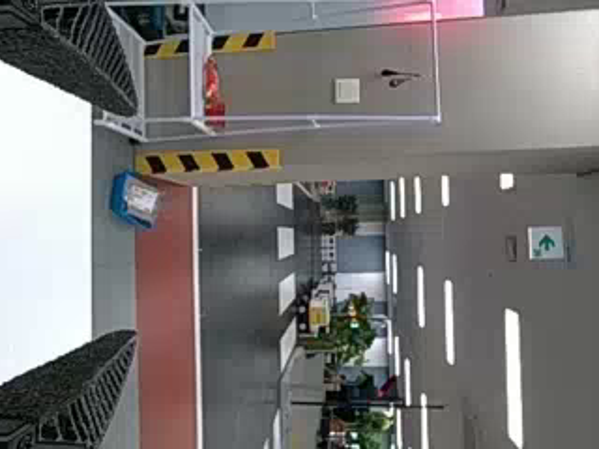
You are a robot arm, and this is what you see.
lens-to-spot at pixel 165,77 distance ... 2.20 m
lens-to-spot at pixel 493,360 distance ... 4.44 m
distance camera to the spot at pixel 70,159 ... 0.50 m
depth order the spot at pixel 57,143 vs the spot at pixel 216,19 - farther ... the spot at pixel 216,19
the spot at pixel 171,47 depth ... 2.20 m
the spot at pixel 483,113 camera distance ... 1.99 m
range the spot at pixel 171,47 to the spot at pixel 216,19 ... 0.29 m
